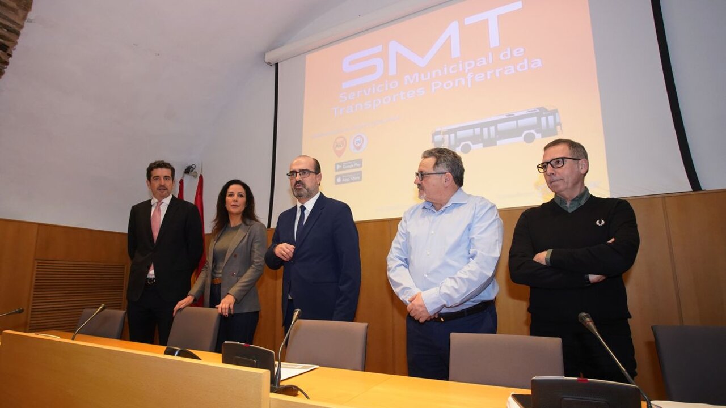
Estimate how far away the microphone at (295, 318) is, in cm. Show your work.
Opposite edges: (296, 309), (305, 398)
Physical span across the view ≈ 26.4 cm
Span in the image = √((305 − 296)² + (398 − 309)²) = 89 px
Focal length ≈ 410 px
Depth = focal length × physical span ÷ span in the image = 410 × 26.4 ÷ 89 = 121.6 cm
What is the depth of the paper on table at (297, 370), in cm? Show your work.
Opposite edges: (280, 363), (318, 366)
Physical span across the view ≈ 14.8 cm
Span in the image = √((318 − 280)² + (366 − 363)²) = 38 px
Depth = focal length × physical span ÷ span in the image = 410 × 14.8 ÷ 38 = 159.7 cm
